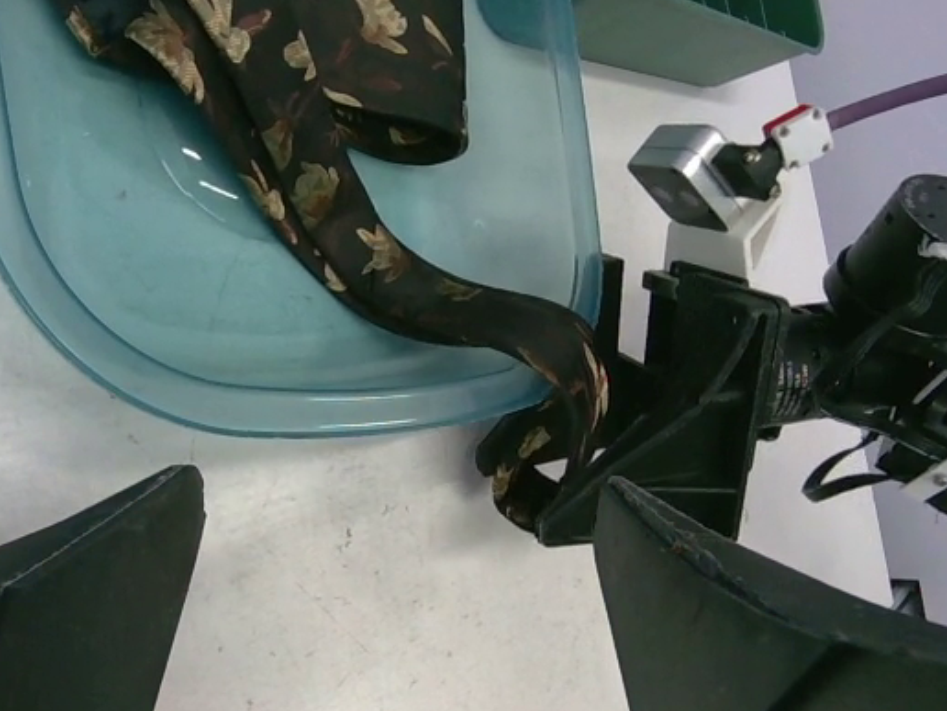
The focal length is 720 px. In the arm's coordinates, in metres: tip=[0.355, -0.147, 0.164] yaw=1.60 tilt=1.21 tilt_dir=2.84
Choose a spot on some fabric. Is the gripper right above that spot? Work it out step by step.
Fabric: pixel (307, 57)
Where the gripper would land: (142, 512)
Gap right in the picture ≈ 0.026 m
Gap up in the picture ≈ 0.167 m
Picture right, in the arm's axes = (cos(yaw), sin(yaw)) = (cos(1.60), sin(1.60)) = (-0.029, 1.000)
Picture up, in the arm's axes = (-sin(yaw), cos(yaw)) = (-1.000, -0.029)
Move = gap right · picture right + gap up · picture up = 0.026 · (-0.029, 1.000) + 0.167 · (-1.000, -0.029) = (-0.168, 0.021) m
Target = tip + move = (0.355, -0.147) + (-0.168, 0.021) = (0.187, -0.126) m
Distance to move = √((-0.168)² + 0.021²) = 0.169 m
Lined up (within 0.02 m)? 0.169 ≥ 0.02, so no
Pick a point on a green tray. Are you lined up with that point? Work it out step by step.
Green tray: pixel (707, 21)
Where the gripper would land: (142, 512)
Gap right in the picture ≈ 0.284 m
Gap up in the picture ≈ 0.305 m
Picture right, in the arm's axes = (cos(yaw), sin(yaw)) = (cos(1.60), sin(1.60)) = (-0.029, 1.000)
Picture up, in the arm's axes = (-sin(yaw), cos(yaw)) = (-1.000, -0.029)
Move = gap right · picture right + gap up · picture up = 0.284 · (-0.029, 1.000) + 0.305 · (-1.000, -0.029) = (-0.313, 0.275) m
Target = tip + move = (0.355, -0.147) + (-0.313, 0.275) = (0.042, 0.128) m
Distance to move = √((-0.313)² + 0.275²) = 0.417 m
Lined up (within 0.02 m)? 0.417 ≥ 0.02, so no
